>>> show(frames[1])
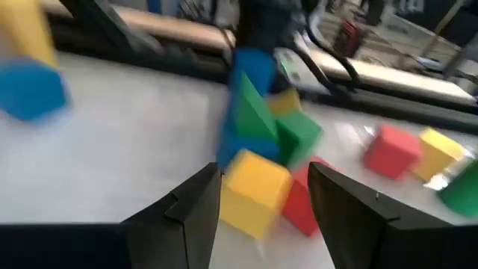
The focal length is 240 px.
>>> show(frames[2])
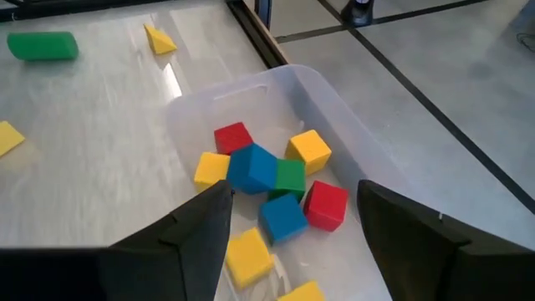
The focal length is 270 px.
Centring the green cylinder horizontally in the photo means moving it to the right.
